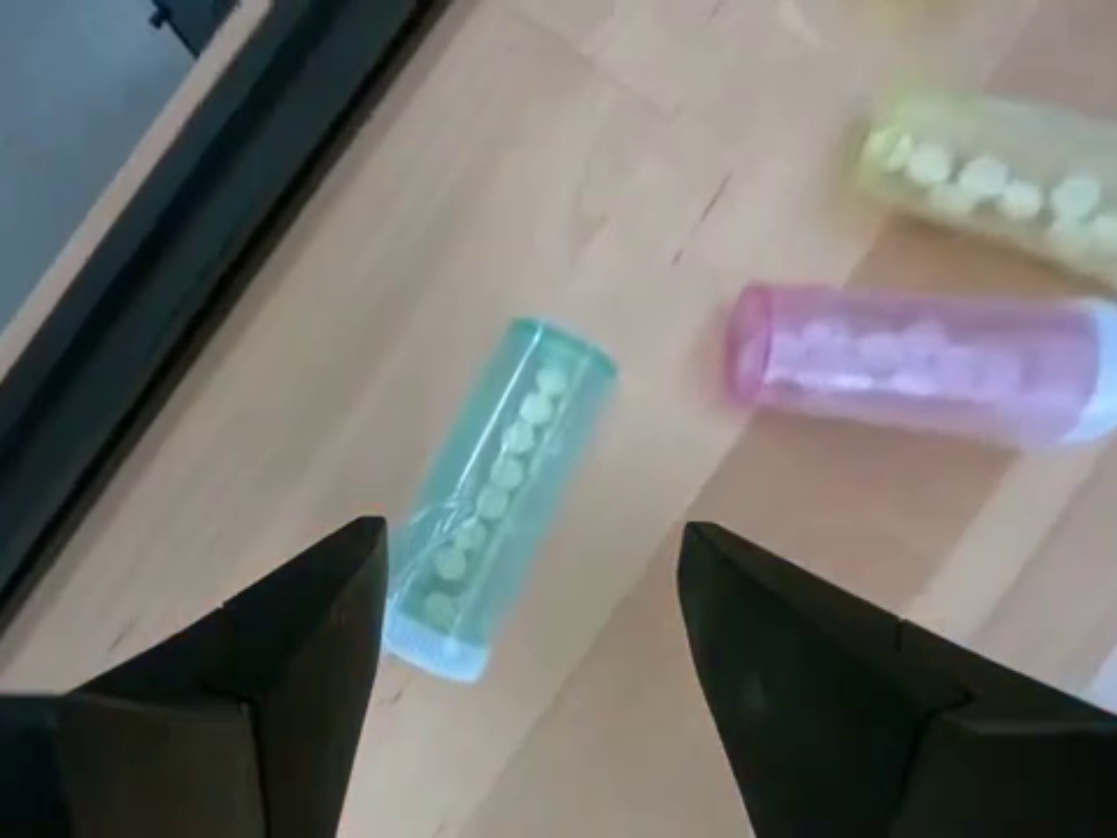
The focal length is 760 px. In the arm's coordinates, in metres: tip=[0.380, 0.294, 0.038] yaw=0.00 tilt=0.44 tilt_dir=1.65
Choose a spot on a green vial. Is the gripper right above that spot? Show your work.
Green vial: at (496, 494)
Going straight down, the gripper lands at: (527, 542)
Gap right in the image ~ -0.006 m
Gap up in the image ~ 0.009 m
Image right, in the arm's axes = (cos(yaw), sin(yaw)) = (cos(0.00), sin(0.00)) = (1.000, 0.000)
Image up, in the arm's axes = (-sin(yaw), cos(yaw)) = (0.000, 1.000)
Move = gap right * image right + gap up * image up = -0.006 * (1.000, 0.000) + 0.009 * (0.000, 1.000) = (-0.006, 0.009) m
Target = tip + move = (0.380, 0.294) + (-0.006, 0.009) = (0.374, 0.303) m
Length of the move = sqrt((-0.006)**2 + 0.009**2) = 0.011 m
Lined up (within 0.02 m)? 0.011 < 0.02, so yes
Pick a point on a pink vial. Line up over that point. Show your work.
Pink vial: at (927, 368)
Going straight down, the gripper lands at: (527, 542)
Gap right in the image ~ 0.071 m
Gap up in the image ~ 0.031 m
Image right, in the arm's axes = (cos(yaw), sin(yaw)) = (cos(0.00), sin(0.00)) = (1.000, 0.000)
Image up, in the arm's axes = (-sin(yaw), cos(yaw)) = (0.000, 1.000)
Move = gap right * image right + gap up * image up = 0.071 * (1.000, 0.000) + 0.031 * (0.000, 1.000) = (0.071, 0.031) m
Target = tip + move = (0.380, 0.294) + (0.071, 0.031) = (0.451, 0.325) m
Length of the move = sqrt(0.071**2 + 0.031**2) = 0.077 m
Lined up already (within 0.02 m)? 0.077 >= 0.02, so no
